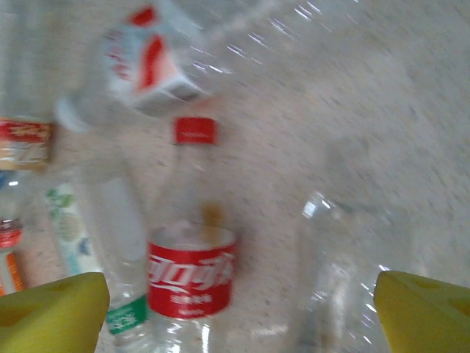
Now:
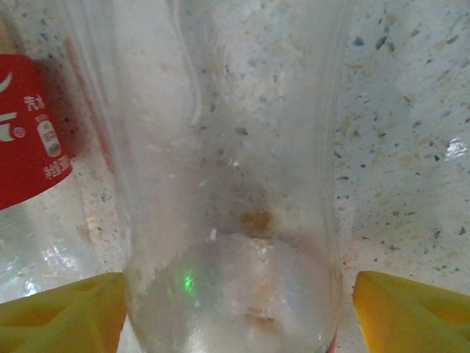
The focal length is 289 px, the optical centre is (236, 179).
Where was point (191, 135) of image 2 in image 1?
[304, 286]
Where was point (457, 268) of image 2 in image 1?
out of view
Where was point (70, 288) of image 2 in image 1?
on the gripper
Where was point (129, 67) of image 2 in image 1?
[280, 247]
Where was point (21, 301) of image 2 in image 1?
on the gripper
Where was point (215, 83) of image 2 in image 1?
[324, 267]
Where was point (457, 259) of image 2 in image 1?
out of view
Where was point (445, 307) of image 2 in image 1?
on the gripper
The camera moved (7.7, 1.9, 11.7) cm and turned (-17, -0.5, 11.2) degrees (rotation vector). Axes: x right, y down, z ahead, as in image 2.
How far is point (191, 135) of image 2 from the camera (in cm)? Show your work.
Same point in image 1: (304, 286)
Lens distortion: small
With the camera's turn undone = (304, 286) rotated by (17, 0.5, -11.2) degrees = (313, 182)
Parallax in x = 313 - 191 = 122 px
Pixels from centre = 313 - 236 = 77 px
Depth = (focal length * move right - pixels from centre * move ahead) / parallax = (289 * 7.7 - 77 * 11.7) / 122 = (2225.3 - 900.9) / 122 = 1324.4 / 122 = 10.9 cm
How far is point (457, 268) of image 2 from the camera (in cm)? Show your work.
Same point in image 1: out of view, so can't triangulate
Depth ~ 9.6 cm
